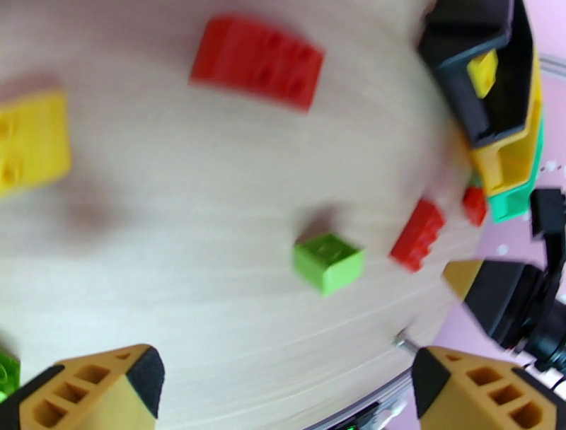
What distance lies between the yellow lego @ (44,160) and the tips of the gripper?
A. 114 millimetres
B. 55 millimetres
C. 479 millimetres
D. 233 millimetres
A
